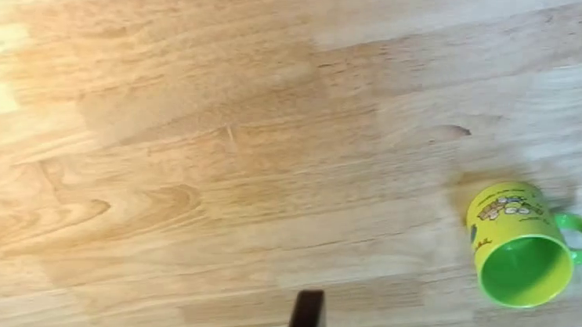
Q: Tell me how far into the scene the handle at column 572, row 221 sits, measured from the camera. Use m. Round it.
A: 0.56
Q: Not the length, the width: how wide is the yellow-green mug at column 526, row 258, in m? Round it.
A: 0.12
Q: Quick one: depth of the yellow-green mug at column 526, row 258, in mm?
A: 586
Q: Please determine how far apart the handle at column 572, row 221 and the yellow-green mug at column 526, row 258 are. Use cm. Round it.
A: 6
